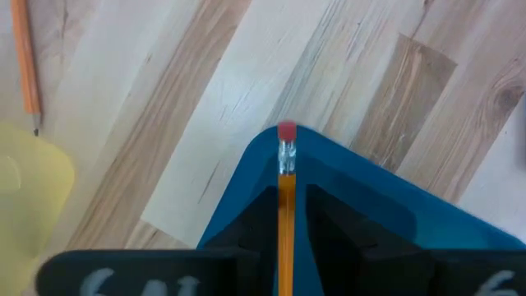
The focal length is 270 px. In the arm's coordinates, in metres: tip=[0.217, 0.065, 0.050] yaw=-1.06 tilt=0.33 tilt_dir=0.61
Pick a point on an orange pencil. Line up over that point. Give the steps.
Orange pencil: pixel (25, 46)
Where the gripper would land: (285, 178)
Gap right in the image ≈ -0.165 m
Gap up in the image ≈ 0.084 m
Image right, in the arm's axes = (cos(yaw), sin(yaw)) = (cos(-1.06), sin(-1.06)) = (0.489, -0.872)
Image up, in the arm's axes = (-sin(yaw), cos(yaw)) = (0.872, 0.489)
Move = gap right × image right + gap up × image up = -0.165 × (0.489, -0.872) + 0.084 × (0.872, 0.489) = (-0.007, 0.185) m
New position = tip + move = (0.217, 0.065) + (-0.007, 0.185) = (0.210, 0.250) m
Distance to move = √((-0.007)² + 0.185²) = 0.185 m
Lined up to begin with (within 0.02 m)? 0.185 ≥ 0.02, so no
